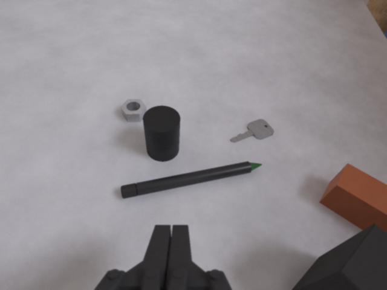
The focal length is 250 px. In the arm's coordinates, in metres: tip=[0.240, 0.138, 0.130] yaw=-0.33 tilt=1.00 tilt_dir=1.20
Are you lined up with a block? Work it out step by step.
Block: at (357, 198)
Where the gripper would land if lowered straight down: (171, 272)
Offset right in the image ~ 0.155 m
Offset up in the image ~ 0.053 m
Image right, in the arm's axes = (cos(yaw), sin(yaw)) = (cos(-0.33), sin(-0.33)) = (0.946, -0.324)
Image up, in the arm's axes = (-sin(yaw), cos(yaw)) = (0.324, 0.946)
Move = offset right * image right + offset up * image up = 0.155 * (0.946, -0.324) + 0.053 * (0.324, 0.946) = (0.164, 0.000) m
Target = tip + move = (0.240, 0.138) + (0.164, 0.000) = (0.404, 0.138) m
Distance to move = sqrt(0.164**2 + 0.000**2) = 0.164 m
Lined up (within 0.02 m)? 0.164 >= 0.02, so no
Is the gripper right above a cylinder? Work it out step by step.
Cylinder: at (162, 133)
Where the gripper would land if lowered straight down: (171, 272)
Offset right in the image ~ -0.014 m
Offset up in the image ~ 0.107 m
Image right, in the arm's axes = (cos(yaw), sin(yaw)) = (cos(-0.33), sin(-0.33)) = (0.946, -0.324)
Image up, in the arm's axes = (-sin(yaw), cos(yaw)) = (0.324, 0.946)
Move = offset right * image right + offset up * image up = -0.014 * (0.946, -0.324) + 0.107 * (0.324, 0.946) = (0.021, 0.106) m
Target = tip + move = (0.240, 0.138) + (0.021, 0.106) = (0.261, 0.244) m
Distance to move = sqrt(0.021**2 + 0.106**2) = 0.108 m
Lined up (within 0.02 m)? 0.108 >= 0.02, so no
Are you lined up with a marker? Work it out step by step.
Marker: at (186, 179)
Where the gripper would land if lowered straight down: (171, 272)
Offset right in the image ~ 0.010 m
Offset up in the image ~ 0.079 m
Image right, in the arm's axes = (cos(yaw), sin(yaw)) = (cos(-0.33), sin(-0.33)) = (0.946, -0.324)
Image up, in the arm's axes = (-sin(yaw), cos(yaw)) = (0.324, 0.946)
Move = offset right * image right + offset up * image up = 0.010 * (0.946, -0.324) + 0.079 * (0.324, 0.946) = (0.035, 0.071) m
Target = tip + move = (0.240, 0.138) + (0.035, 0.071) = (0.275, 0.209) m
Distance to move = sqrt(0.035**2 + 0.071**2) = 0.079 m
Lined up (within 0.02 m)? 0.079 >= 0.02, so no
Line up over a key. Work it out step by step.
Key: at (255, 131)
Where the gripper would land if lowered straight down: (171, 272)
Offset right in the image ~ 0.090 m
Offset up in the image ~ 0.153 m
Image right, in the arm's axes = (cos(yaw), sin(yaw)) = (cos(-0.33), sin(-0.33)) = (0.946, -0.324)
Image up, in the arm's axes = (-sin(yaw), cos(yaw)) = (0.324, 0.946)
Move = offset right * image right + offset up * image up = 0.090 * (0.946, -0.324) + 0.153 * (0.324, 0.946) = (0.135, 0.116) m
Target = tip + move = (0.240, 0.138) + (0.135, 0.116) = (0.375, 0.254) m
Distance to move = sqrt(0.135**2 + 0.116**2) = 0.178 m
Lined up before the move (within 0.02 m)? 0.178 >= 0.02, so no
